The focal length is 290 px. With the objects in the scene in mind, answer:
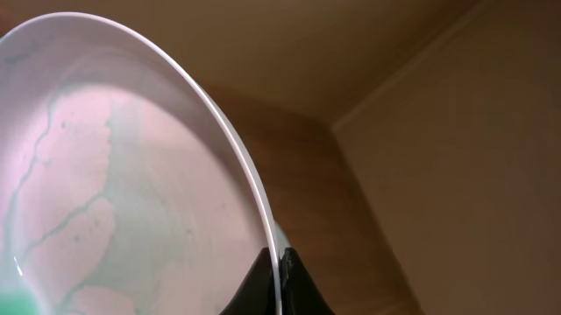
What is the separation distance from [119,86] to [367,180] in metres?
0.698

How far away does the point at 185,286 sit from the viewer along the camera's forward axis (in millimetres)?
139

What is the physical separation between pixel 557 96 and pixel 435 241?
0.362 metres

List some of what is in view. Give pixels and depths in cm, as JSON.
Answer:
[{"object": "smeared plate", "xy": [115, 175], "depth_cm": 15.1}]

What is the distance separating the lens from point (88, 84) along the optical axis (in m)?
0.148

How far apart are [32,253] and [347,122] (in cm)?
76.4

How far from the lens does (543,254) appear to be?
0.507m

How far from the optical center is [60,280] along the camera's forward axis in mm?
162

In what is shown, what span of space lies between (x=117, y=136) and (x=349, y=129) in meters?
0.734

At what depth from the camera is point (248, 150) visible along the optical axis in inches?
21.83

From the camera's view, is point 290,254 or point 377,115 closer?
point 290,254

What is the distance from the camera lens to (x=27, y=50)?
0.141 metres

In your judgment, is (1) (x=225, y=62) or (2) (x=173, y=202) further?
(1) (x=225, y=62)

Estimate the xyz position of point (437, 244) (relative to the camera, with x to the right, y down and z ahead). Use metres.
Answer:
(0.351, 0.194, 0.620)

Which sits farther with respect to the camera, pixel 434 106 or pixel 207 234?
pixel 434 106

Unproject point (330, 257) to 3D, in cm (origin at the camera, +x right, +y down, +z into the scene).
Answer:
(9.8, 18.7, 52.3)

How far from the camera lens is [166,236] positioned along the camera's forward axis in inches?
5.71

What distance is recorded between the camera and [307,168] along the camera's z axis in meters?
0.655
